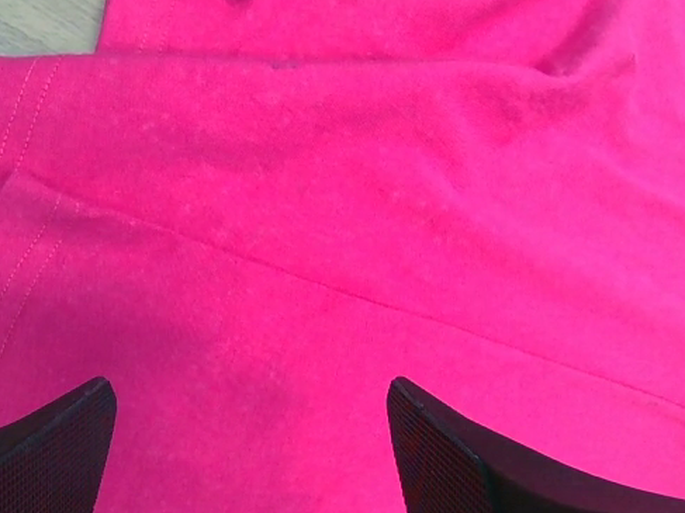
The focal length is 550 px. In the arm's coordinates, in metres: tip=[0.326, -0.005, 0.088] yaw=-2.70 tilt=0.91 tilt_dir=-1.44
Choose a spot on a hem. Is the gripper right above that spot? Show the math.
Hem: pixel (3, 262)
Where the gripper would land: (189, 364)
Offset right in the image ~ -0.065 m
Offset up in the image ~ 0.037 m
Image right, in the arm's axes = (cos(yaw), sin(yaw)) = (cos(-2.70), sin(-2.70)) = (-0.904, -0.427)
Image up, in the arm's axes = (-sin(yaw), cos(yaw)) = (0.427, -0.904)
Move = offset right * image right + offset up * image up = -0.065 * (-0.904, -0.427) + 0.037 * (0.427, -0.904) = (0.075, -0.006) m
New position = tip + move = (0.326, -0.005) + (0.075, -0.006) = (0.401, -0.011) m
Length of the move = sqrt(0.075**2 + (-0.006)**2) = 0.075 m
Lined up (within 0.02 m)? 0.075 >= 0.02, so no
